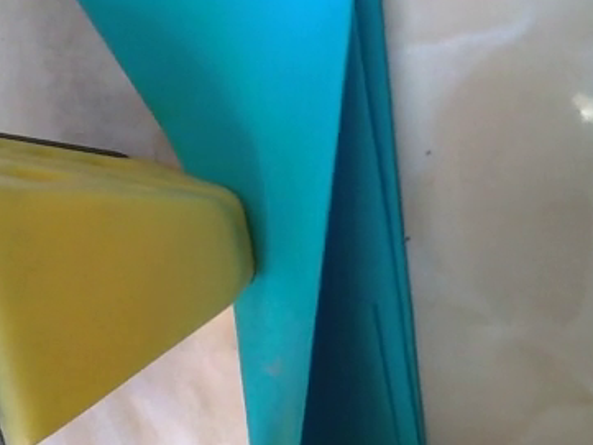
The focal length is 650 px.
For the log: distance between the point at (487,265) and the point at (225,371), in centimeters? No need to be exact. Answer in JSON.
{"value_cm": 6}
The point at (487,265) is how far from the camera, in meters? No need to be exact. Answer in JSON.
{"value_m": 0.07}
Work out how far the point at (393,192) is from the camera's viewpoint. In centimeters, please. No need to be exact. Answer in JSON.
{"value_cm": 8}
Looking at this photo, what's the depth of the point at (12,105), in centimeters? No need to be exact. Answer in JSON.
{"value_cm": 20}
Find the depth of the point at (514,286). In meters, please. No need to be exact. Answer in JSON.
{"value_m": 0.07}
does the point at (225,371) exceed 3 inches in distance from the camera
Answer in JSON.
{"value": true}
